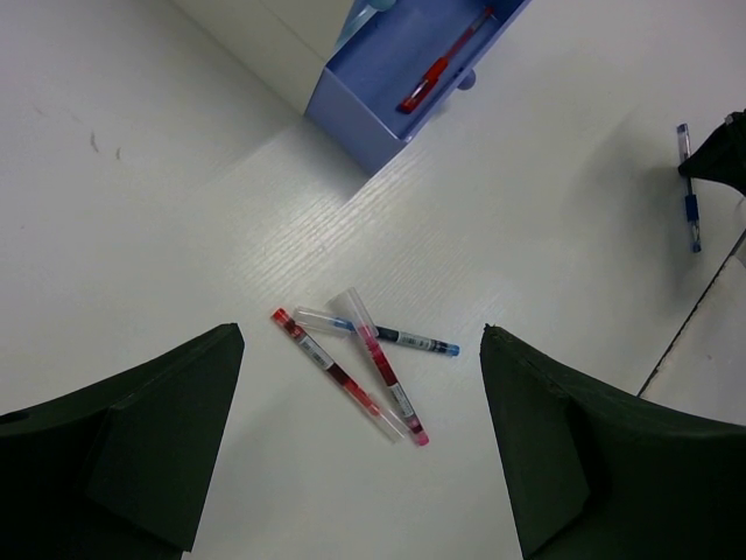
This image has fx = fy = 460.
Relative to the red pen at x=438, y=74, does the gripper go toward or away from it when sliding slightly left in the camera's view? away from
Suppose the gripper picks items starting from the bottom of the frame and working up. Which of the thin blue pen at x=402, y=340 or the red pen at x=438, y=74 does it pick second? the red pen
